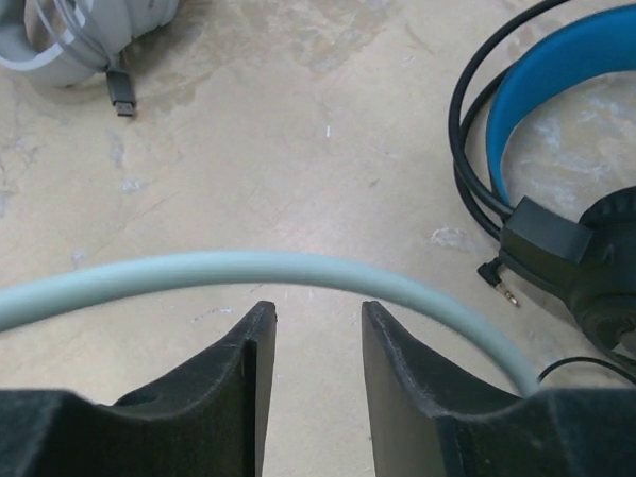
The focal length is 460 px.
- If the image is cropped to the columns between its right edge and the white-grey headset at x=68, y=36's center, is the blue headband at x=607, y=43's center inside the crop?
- Yes
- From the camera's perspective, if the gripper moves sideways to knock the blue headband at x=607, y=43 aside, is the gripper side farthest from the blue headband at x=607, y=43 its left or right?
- Left
